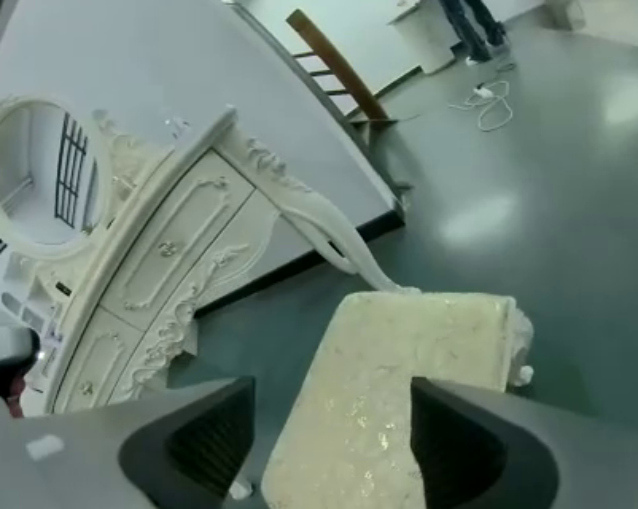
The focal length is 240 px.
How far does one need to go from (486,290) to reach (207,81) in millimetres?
1085

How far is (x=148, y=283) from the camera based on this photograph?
1.382 ft

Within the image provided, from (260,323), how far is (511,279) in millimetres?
1193

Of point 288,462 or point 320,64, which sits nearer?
point 288,462

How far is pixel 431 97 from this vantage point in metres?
1.79

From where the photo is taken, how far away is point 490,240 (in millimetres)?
702

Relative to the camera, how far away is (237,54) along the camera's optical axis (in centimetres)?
63.9

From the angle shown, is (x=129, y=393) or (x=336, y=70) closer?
(x=129, y=393)

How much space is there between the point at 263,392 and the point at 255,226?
0.83 metres

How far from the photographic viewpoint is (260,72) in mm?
684

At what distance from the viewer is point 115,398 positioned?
1.338ft

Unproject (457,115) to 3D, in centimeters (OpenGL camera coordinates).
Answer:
(89.8, 91.7, -132.5)

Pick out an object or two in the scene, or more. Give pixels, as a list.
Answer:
- cushion (408, 349)

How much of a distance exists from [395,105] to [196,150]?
255.0cm

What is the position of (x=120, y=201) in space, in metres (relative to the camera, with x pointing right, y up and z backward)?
(-0.623, 0.171, -0.628)

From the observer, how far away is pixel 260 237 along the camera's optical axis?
1.583ft

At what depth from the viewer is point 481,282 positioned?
25.55 inches

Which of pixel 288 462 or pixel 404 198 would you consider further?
pixel 404 198
